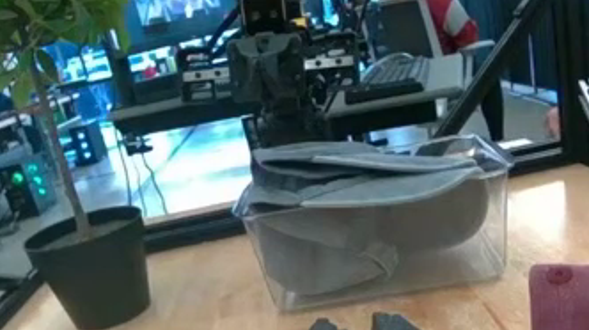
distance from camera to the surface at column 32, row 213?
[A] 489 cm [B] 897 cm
A
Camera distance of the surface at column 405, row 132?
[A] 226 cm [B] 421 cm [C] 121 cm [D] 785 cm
C
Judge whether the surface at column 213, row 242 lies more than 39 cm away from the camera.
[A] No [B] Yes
B
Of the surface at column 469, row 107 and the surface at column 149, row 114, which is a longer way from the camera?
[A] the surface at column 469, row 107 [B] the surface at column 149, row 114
B
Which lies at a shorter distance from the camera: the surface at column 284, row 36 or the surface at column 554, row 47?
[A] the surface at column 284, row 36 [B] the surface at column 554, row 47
A
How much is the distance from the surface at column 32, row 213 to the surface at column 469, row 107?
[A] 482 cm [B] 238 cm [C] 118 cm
A
